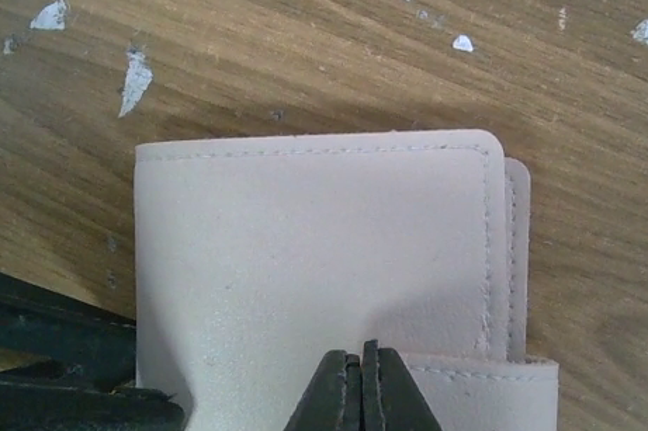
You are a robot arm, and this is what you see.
horizontal and vertical end effector correction for the beige card holder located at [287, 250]: Left 1.4cm and up 1.6cm.
remaining fingertip advance to the beige card holder: 1.8cm.
